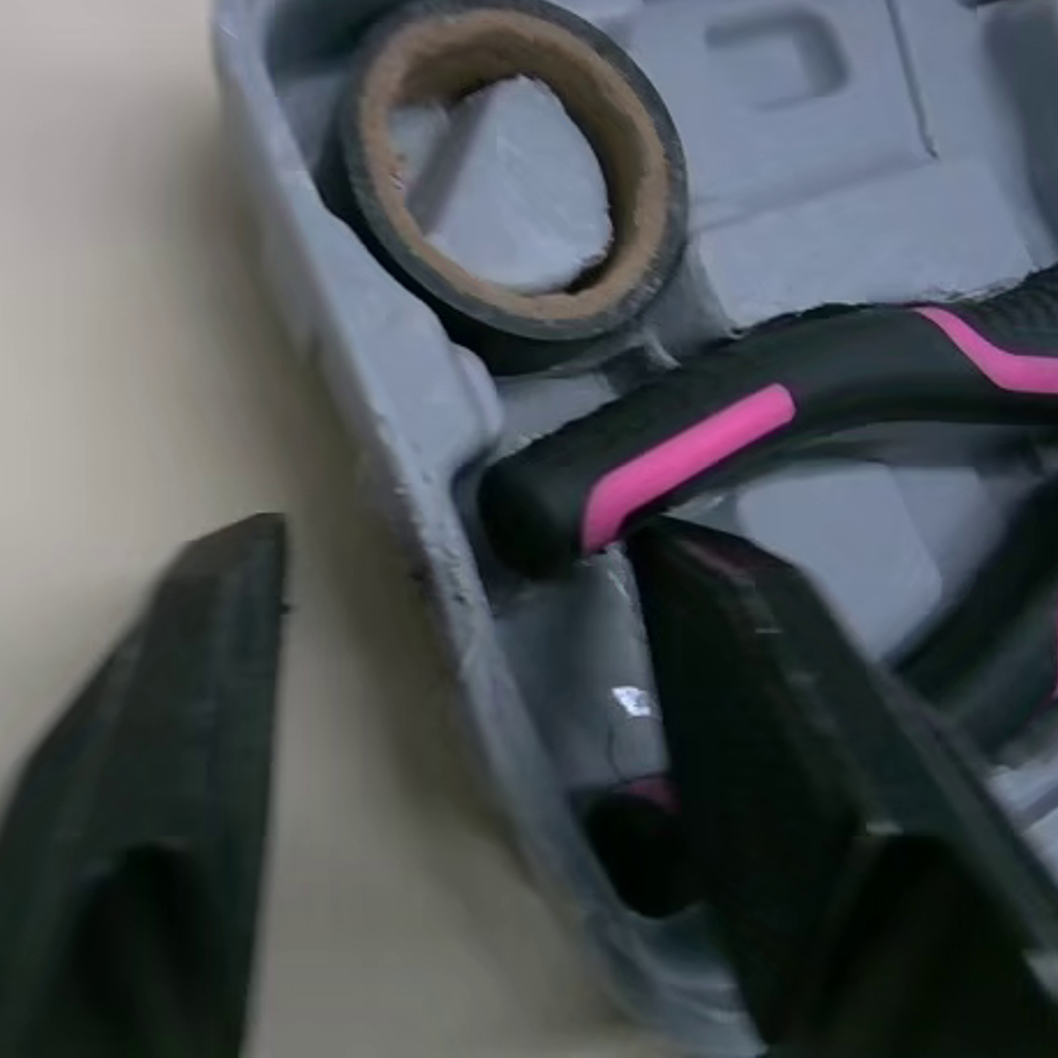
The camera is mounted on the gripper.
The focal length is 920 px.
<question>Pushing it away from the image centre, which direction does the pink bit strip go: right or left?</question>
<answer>right</answer>
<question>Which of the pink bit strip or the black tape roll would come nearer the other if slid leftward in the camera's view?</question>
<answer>the pink bit strip</answer>
